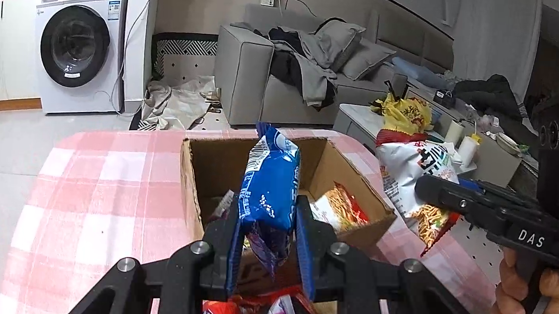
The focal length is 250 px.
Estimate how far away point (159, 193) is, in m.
0.444
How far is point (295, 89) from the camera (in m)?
1.791
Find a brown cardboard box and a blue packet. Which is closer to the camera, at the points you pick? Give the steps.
Brown cardboard box: at (214, 166), depth ≈ 45.1 cm
Blue packet: at (271, 176), depth ≈ 13.0 cm
Comparison: 13.0 < 45.1
Answer: blue packet
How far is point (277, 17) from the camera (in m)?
2.624
